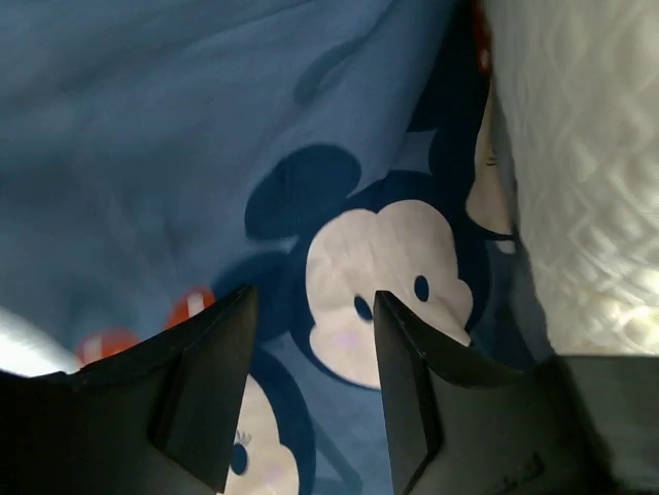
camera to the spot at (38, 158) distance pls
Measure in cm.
19.6 cm.
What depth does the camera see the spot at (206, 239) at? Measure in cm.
22.8 cm.
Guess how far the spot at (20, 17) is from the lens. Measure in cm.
18.3 cm.
